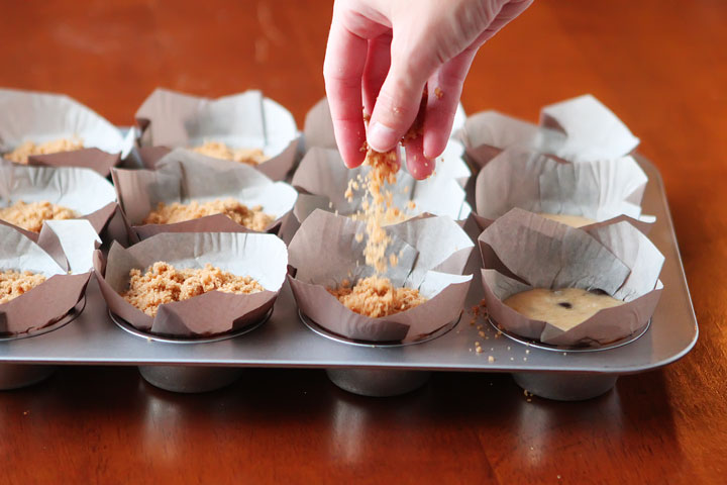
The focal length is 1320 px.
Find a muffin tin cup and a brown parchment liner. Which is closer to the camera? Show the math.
Muffin tin cup: pixel (189, 373), depth ≈ 56.8 cm
Brown parchment liner: pixel (197, 255), depth ≈ 63.9 cm
Comparison: 56.8 < 63.9
Closer to the camera: muffin tin cup
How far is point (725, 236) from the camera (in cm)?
72.3
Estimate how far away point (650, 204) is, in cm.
72.8
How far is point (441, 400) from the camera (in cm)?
57.5
